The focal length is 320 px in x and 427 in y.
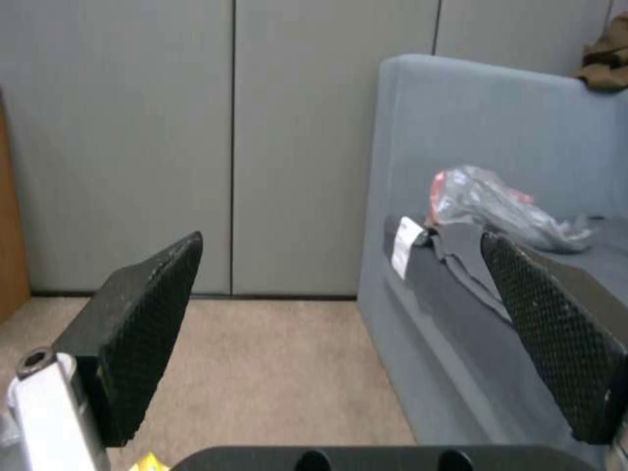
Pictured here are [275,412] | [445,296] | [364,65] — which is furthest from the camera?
[364,65]

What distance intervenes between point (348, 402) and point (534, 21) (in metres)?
0.983

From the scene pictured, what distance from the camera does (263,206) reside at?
101.3cm

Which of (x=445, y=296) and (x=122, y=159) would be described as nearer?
(x=445, y=296)

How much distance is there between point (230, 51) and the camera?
87.2 cm

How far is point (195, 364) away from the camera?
782mm

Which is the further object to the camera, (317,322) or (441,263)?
(317,322)

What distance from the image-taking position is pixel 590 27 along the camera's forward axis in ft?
3.186

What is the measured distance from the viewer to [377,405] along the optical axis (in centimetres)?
73.0

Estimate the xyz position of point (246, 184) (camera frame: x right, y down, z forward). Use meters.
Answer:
(-0.209, -0.114, 0.986)

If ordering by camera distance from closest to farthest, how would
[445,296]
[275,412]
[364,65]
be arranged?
1. [445,296]
2. [275,412]
3. [364,65]

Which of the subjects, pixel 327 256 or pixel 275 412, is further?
pixel 327 256

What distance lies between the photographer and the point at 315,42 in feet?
2.939

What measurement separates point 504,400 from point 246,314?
0.764 meters

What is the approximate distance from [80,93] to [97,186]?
19.0 cm

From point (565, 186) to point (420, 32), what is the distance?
0.526 metres

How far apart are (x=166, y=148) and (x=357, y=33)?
59.9 cm

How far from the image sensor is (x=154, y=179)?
3.065 ft

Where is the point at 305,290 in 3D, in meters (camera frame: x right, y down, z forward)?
(-0.033, 0.147, 1.119)

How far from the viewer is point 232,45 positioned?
86.9 centimetres

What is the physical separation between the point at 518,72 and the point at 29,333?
54.86 inches

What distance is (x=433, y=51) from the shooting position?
94.5 centimetres

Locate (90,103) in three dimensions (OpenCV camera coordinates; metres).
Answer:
(-0.599, -0.261, 0.846)
